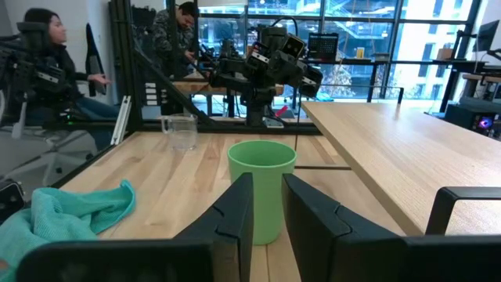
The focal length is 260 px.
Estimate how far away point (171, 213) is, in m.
0.397
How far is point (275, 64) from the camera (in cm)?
57.5
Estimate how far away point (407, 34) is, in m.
4.131
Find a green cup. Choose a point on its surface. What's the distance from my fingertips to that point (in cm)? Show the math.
Where the fingertips would meet: at (274, 185), depth ≈ 10.9 cm
Green cup: at (263, 157), depth ≈ 35.8 cm
Ahead = object depth - fingertip depth = 35.8 - 10.9 = 24.9 cm
Right of the fingertips ≈ 0.9 cm
Down from the fingertips ≈ 0.4 cm
Distance = sqrt(ahead^2 + right^2 + down^2) = sqrt(24.9^2 + 0.9^2 + 0.4^2) = 24.9 cm
